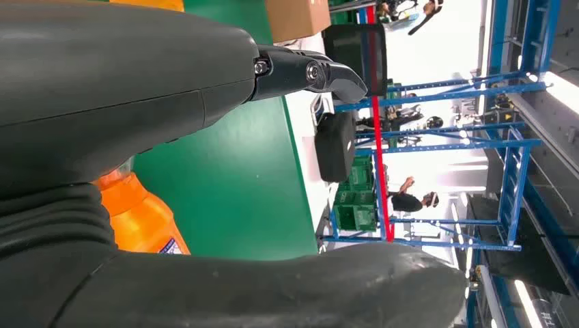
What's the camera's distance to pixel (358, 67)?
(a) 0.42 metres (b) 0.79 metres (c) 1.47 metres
c
